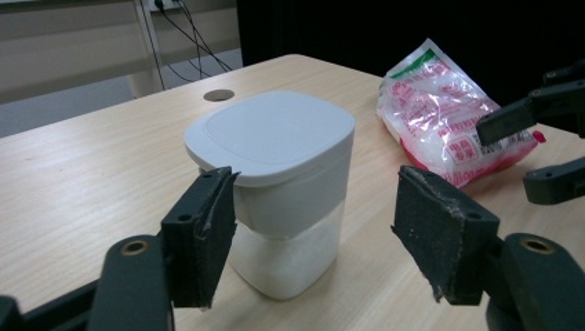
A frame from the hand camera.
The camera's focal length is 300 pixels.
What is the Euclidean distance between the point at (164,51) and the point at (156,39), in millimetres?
75mm
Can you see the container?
yes
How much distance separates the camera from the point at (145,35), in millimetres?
1488mm
